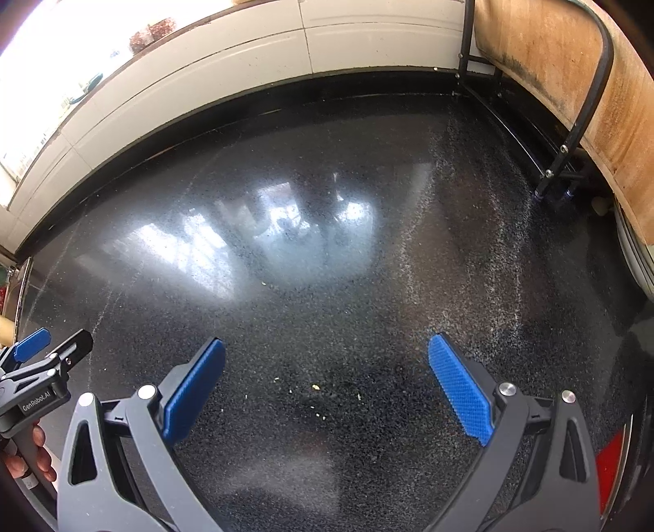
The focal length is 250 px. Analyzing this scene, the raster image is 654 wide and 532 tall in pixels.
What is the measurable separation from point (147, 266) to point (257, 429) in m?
0.191

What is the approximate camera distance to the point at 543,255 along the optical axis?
0.564 feet

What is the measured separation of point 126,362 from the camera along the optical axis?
17.3 cm

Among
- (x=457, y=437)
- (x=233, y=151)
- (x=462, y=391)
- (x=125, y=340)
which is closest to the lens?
(x=462, y=391)

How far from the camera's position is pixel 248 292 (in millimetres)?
189

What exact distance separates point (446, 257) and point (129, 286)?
12.13 inches

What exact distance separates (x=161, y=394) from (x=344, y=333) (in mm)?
126

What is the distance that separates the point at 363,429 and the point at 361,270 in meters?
0.114

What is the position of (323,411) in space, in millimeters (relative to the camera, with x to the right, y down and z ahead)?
(-4, 97, 148)

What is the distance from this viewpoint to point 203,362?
0.279ft

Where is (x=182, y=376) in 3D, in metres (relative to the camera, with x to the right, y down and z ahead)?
(-0.053, 0.040, 0.073)

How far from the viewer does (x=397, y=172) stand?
0.223 metres

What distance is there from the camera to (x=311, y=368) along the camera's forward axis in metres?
0.161

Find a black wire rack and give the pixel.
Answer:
(591,104)

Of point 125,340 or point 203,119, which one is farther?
point 203,119

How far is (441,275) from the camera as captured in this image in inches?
7.00

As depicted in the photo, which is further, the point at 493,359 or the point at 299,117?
the point at 299,117

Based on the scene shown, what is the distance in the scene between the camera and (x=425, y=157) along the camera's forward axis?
23.0 cm
